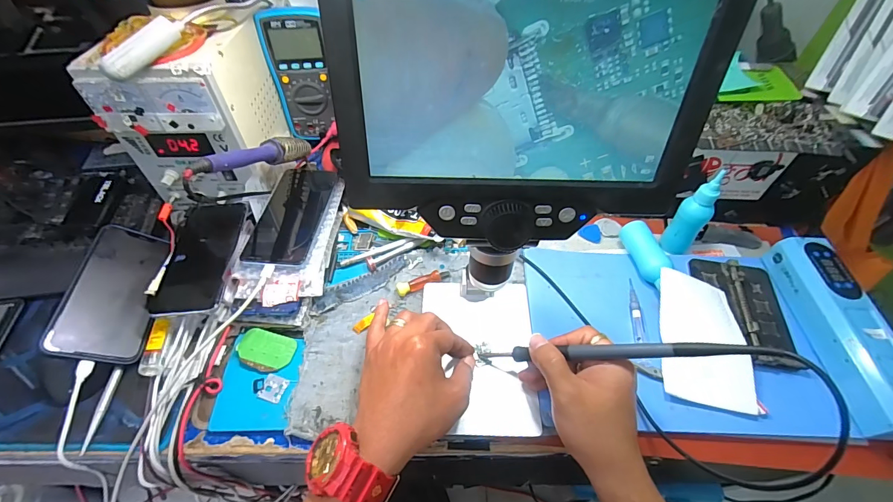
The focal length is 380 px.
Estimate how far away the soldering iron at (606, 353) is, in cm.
32.9
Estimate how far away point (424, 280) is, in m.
0.452
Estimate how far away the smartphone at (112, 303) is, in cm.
42.6
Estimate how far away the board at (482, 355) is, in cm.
39.9
